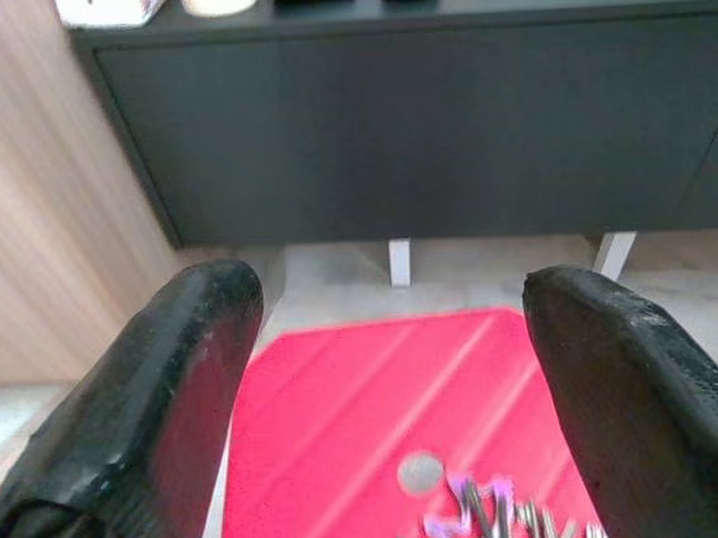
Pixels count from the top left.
depth from camera for pixel (554, 463)
Give it in cm.
33.0 centimeters.
Pixel (288, 249) closer than 200 centimeters to the lens?
Yes.
For this image, determine the depth of pixel (265, 110). Give it in cm.
63.4 centimeters.
Measure pixel (288, 249) to pixel (500, 291), straight line. Give it in cm.
48.0 centimeters.
Which is further off, pixel (355, 375) or pixel (360, 476)?
Pixel (355, 375).
What's the depth of pixel (500, 291) in this frame? Give it in cm.
103.6 centimeters.
